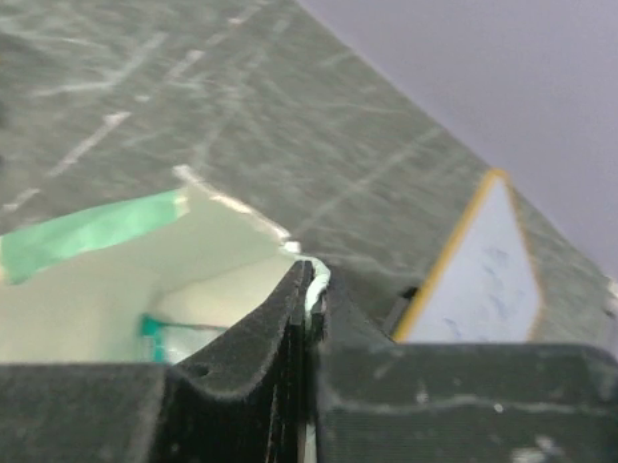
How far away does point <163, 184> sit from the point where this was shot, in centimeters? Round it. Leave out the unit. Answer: 51
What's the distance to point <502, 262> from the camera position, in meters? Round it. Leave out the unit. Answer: 0.52
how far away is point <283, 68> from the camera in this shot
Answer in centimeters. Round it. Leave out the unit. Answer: 61
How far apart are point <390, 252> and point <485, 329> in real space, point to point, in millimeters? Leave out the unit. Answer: 135
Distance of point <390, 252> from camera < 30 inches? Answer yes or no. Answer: Yes.
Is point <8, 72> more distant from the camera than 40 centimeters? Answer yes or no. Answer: Yes.
